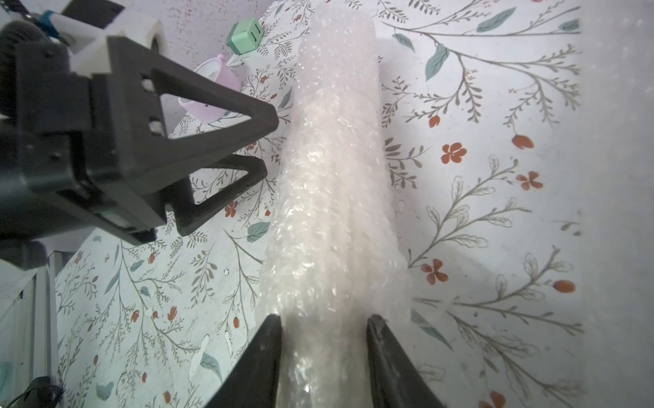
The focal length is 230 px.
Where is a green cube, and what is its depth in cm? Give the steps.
Pixel: (246, 34)
Edge pixels: (226, 43), (263, 30)
Apparent span = sqrt((263 - 226)^2 + (43 - 30)^2) = 39 px
Actual span ≈ 6.1 cm
Distance = focal length * actual span / apparent span = 230 * 6.1 / 39 = 36.0 cm
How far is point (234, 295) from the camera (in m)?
0.195
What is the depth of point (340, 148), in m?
0.125
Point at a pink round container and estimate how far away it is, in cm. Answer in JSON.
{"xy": [223, 74], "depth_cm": 30.8}
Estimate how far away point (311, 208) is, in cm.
10.5
